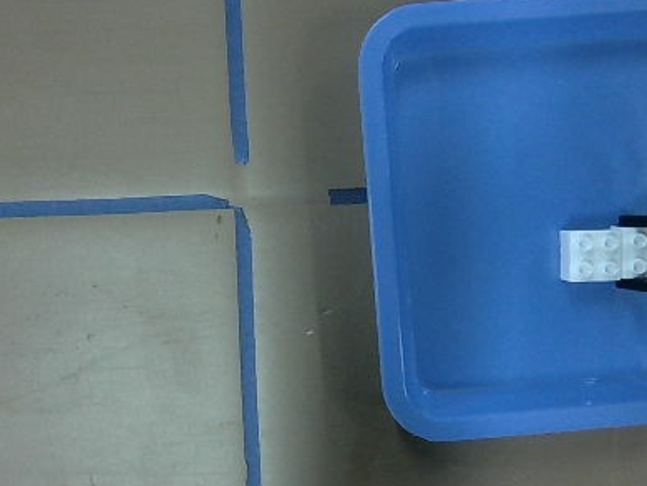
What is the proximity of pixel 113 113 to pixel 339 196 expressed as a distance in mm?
154

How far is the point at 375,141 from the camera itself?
0.46m

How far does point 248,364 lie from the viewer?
0.50 metres

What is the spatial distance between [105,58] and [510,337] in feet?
1.04

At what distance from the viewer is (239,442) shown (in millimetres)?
504

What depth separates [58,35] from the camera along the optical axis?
0.49m

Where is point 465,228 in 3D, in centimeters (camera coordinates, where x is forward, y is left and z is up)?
(49.9, -9.2, 1.0)

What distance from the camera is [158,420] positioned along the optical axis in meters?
0.50

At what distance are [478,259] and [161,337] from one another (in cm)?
21.2

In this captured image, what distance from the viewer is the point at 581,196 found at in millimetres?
500

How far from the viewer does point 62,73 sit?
1.609 feet

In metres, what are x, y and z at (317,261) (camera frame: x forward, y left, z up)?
(0.500, 0.004, -0.012)

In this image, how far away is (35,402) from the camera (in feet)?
1.64

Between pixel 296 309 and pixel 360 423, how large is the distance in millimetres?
87

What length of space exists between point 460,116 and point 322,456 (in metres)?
0.24

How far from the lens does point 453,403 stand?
494mm

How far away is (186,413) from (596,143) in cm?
31.9

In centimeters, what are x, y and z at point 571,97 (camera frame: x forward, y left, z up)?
(49.6, -15.9, 9.4)
